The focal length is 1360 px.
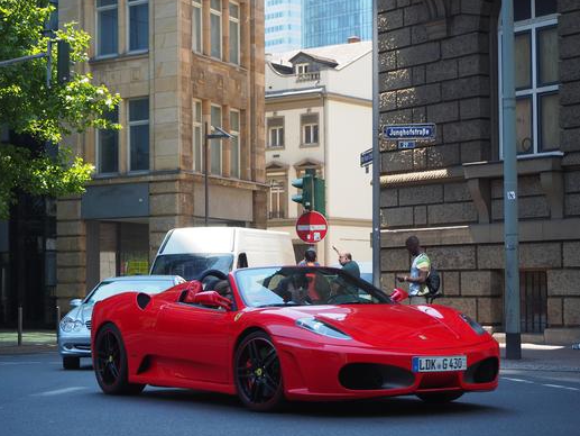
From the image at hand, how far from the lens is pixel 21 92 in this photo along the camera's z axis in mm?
31044

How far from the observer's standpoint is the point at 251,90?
1773 inches

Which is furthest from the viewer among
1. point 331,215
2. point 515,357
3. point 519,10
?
point 331,215

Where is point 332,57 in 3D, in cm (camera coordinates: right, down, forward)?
(247, -927, 7881)

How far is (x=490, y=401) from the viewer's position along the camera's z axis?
1128cm

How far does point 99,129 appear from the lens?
42.0 m

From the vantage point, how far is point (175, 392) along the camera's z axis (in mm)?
12950

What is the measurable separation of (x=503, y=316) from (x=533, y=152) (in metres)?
2.90

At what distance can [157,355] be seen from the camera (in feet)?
38.7

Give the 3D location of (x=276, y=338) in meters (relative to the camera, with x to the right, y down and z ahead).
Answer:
(-0.10, 0.89, 10.03)

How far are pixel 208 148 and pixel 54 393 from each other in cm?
2747

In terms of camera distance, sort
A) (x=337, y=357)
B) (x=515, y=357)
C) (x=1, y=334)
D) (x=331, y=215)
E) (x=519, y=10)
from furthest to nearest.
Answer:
(x=331, y=215) → (x=1, y=334) → (x=519, y=10) → (x=515, y=357) → (x=337, y=357)

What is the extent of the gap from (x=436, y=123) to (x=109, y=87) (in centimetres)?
1963

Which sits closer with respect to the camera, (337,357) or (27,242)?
(337,357)

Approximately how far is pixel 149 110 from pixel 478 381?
104 feet

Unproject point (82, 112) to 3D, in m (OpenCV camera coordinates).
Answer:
(-5.05, -2.55, 33.02)

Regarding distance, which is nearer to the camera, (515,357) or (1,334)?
(515,357)

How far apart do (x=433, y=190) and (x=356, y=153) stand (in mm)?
45626

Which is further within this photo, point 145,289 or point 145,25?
point 145,25

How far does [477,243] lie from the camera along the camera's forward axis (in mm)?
23556

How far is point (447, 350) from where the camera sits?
389 inches

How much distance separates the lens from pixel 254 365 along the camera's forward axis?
10384 millimetres

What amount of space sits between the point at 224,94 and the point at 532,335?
22.4 m
